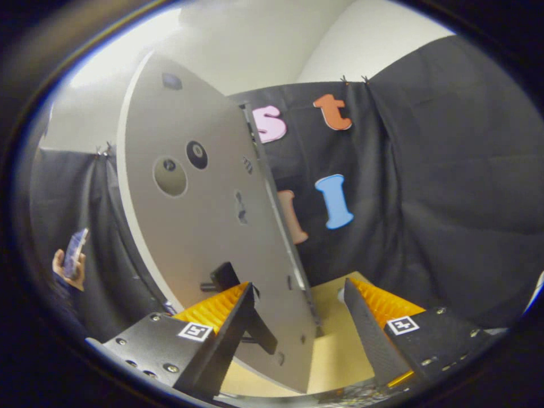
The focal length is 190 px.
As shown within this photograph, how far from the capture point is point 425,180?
63.0 centimetres

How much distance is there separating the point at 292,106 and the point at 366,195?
0.673 m

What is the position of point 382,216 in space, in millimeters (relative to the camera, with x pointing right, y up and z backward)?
(582, -70, -856)

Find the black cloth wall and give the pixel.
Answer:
(458, 186)

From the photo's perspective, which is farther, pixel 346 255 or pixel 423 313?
pixel 346 255

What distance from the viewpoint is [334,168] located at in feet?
2.905

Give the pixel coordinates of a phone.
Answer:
(75, 253)

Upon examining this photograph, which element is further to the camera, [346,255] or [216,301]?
[346,255]

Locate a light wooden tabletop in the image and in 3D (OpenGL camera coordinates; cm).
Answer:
(335, 346), at (19.6, -56.7, -42.7)

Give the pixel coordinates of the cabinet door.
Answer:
[202, 216]

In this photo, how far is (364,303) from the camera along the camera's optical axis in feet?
0.291

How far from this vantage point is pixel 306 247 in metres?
0.955

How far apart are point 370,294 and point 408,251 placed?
1022mm

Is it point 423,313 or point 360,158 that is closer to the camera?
point 423,313

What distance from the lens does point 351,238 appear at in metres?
0.911

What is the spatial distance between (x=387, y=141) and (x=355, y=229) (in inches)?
22.83

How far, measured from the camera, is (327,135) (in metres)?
0.868

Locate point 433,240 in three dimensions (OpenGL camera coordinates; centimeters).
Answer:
(75.4, -19.4, -61.7)

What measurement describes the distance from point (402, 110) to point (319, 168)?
57.4 cm

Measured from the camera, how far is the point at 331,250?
938 millimetres

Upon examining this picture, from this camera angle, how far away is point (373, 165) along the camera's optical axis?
824 millimetres
